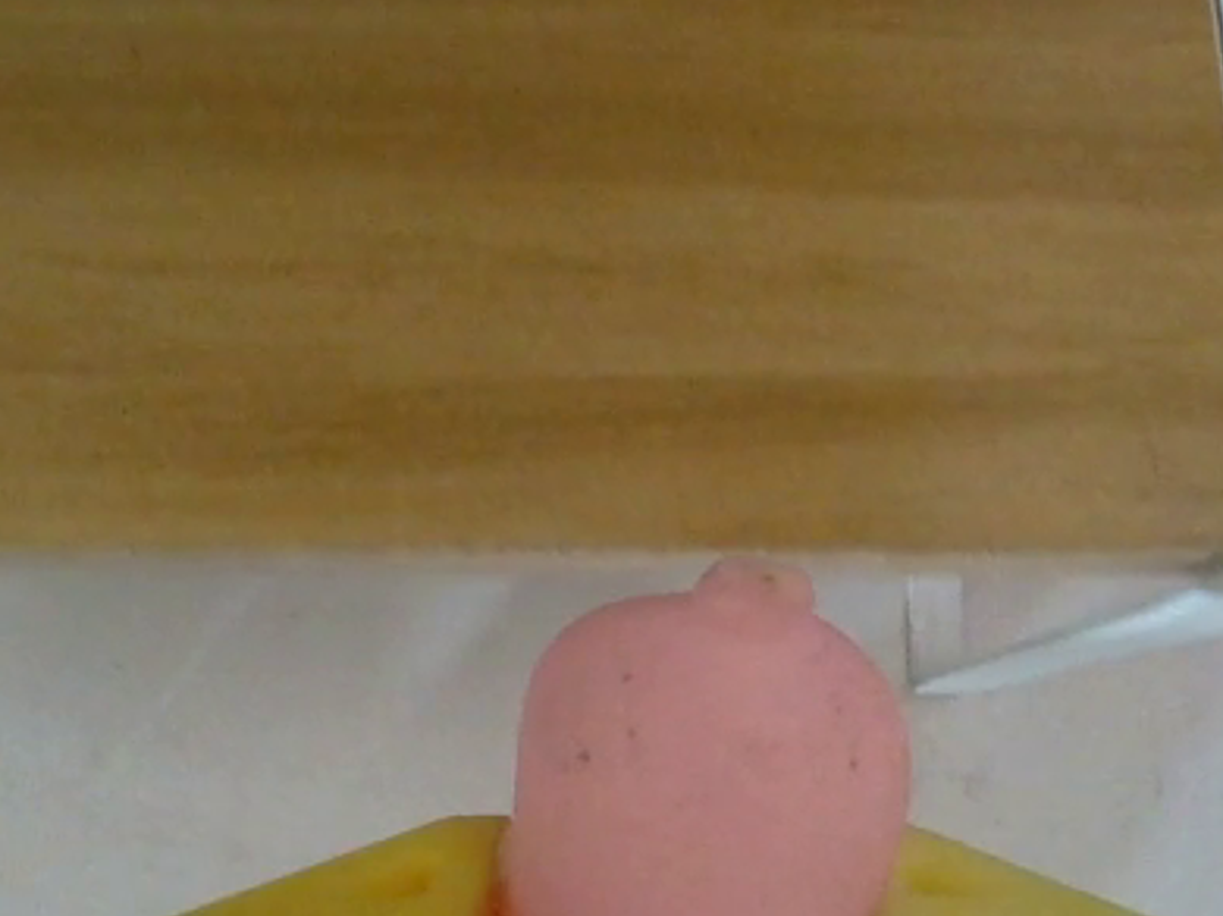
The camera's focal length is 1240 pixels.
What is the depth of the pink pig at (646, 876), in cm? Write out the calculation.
Actual span ≈ 2.4 cm
Edge pixels: (503, 866), (882, 895)
Span in pixels = √((882 − 503)² + (895 − 866)²) = 380 px
Distance = focal length × actual span / span in pixels = 1240 × 2.4 / 380 = 7.8 cm
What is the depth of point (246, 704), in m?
0.270
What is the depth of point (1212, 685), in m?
0.265
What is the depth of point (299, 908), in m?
0.075
